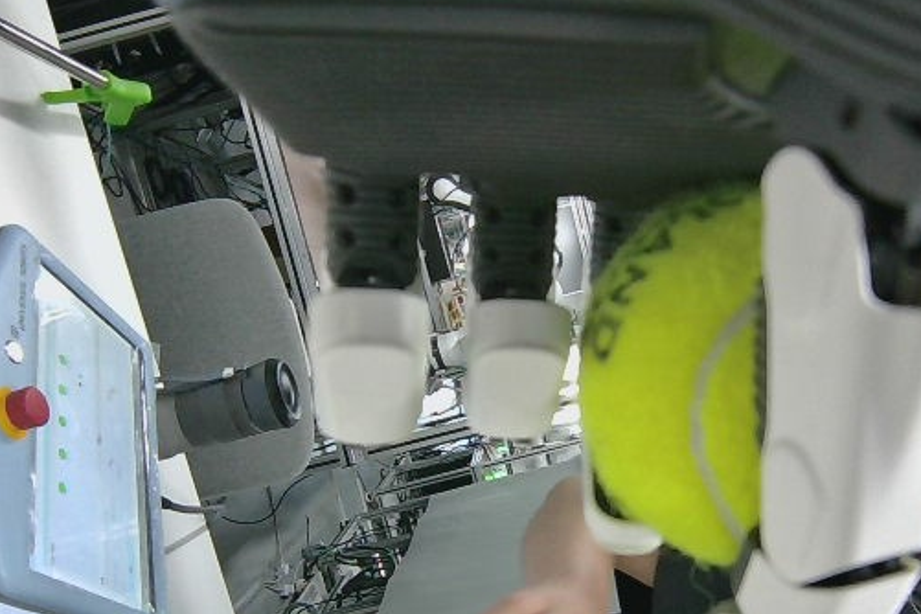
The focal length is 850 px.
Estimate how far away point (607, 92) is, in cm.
8.7
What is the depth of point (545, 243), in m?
0.16
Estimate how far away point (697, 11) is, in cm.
7.6
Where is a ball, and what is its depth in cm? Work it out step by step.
Pixel: (670, 375)
Endpoints: (672, 201), (672, 545)
Size in the image = 545 - 201 = 344 px
Real size ≈ 4.9 cm
Depth = focal length · real size / size in the image = 850 · 4.9 / 344 = 12.1 cm
